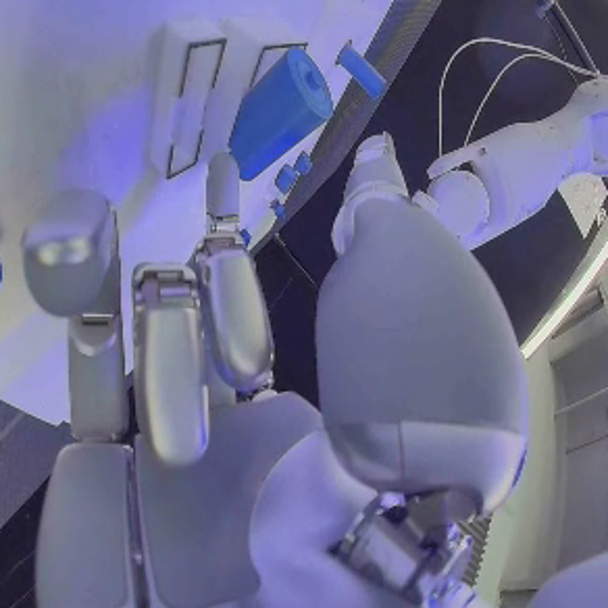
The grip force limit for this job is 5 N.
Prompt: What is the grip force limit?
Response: 5 N

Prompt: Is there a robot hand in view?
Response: Yes, a grey robot hand is in view.

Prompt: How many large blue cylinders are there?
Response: There is one large blue cylinder.

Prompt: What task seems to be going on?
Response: Reaching toward objects on a table

Prompt: What distance separates the spot at 51,171 from the camera in metres?
Response: The camera's distance to the spot at 51,171 comes out to 0.065m.

